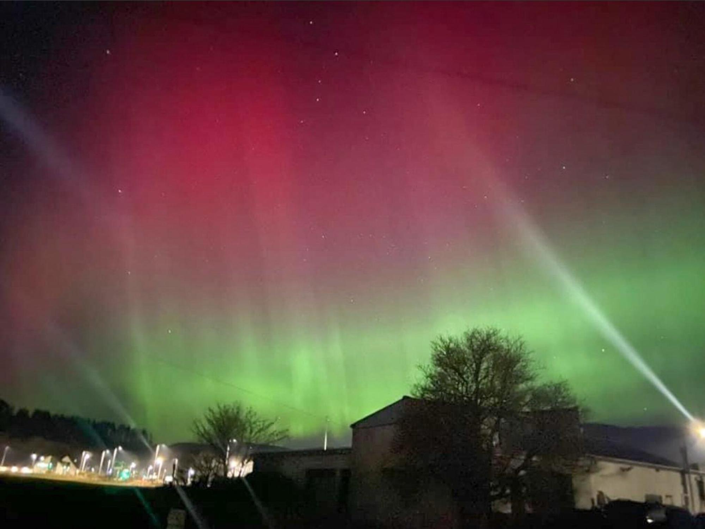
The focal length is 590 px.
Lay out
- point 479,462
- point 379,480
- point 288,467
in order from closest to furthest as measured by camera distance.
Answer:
point 479,462 → point 379,480 → point 288,467

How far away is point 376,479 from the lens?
3656 centimetres

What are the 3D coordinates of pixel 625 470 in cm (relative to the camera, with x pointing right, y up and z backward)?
(2168, -1641, -4675)

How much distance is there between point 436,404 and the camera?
2994 centimetres

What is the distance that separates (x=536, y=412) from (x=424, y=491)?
7.38 m

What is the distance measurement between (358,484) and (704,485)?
39962 mm

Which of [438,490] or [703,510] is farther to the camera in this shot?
[703,510]

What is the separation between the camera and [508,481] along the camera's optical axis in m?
29.3

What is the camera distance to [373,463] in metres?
37.5

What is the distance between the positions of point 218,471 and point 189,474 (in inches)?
246

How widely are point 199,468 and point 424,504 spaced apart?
24.9 metres

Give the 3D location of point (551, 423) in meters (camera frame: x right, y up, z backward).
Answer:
(9.94, -7.92, -29.33)

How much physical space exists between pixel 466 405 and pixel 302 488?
54.9ft

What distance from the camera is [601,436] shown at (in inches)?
1404

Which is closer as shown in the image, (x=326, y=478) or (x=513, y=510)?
(x=513, y=510)

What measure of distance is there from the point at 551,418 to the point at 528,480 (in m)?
3.35

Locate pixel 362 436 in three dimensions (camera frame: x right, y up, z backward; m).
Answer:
(0.65, -11.50, -39.28)

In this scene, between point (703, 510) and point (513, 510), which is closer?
point (513, 510)

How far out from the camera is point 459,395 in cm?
3031

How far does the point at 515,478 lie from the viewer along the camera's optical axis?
29.3 meters

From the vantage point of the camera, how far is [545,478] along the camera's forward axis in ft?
96.7

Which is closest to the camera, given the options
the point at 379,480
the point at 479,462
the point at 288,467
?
the point at 479,462

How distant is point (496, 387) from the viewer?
30500mm
